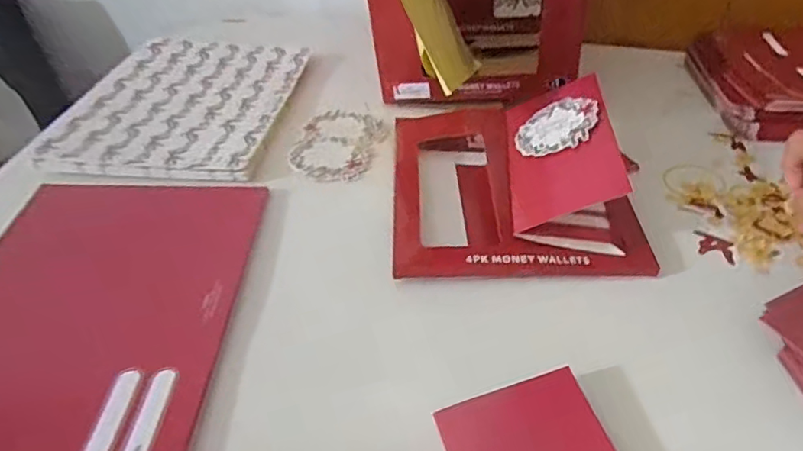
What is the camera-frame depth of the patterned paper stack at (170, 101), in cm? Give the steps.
Opposite edges: (31, 159), (310, 53)
True span across the view ≈ 29.0 cm
Apparent span = √((310 - 31)² + (159 - 53)²) = 298 px
Focal length ≈ 550 px
Distance from the camera = focal length × true span / apparent span = 550 × 29.0 / 298 = 53.5 cm
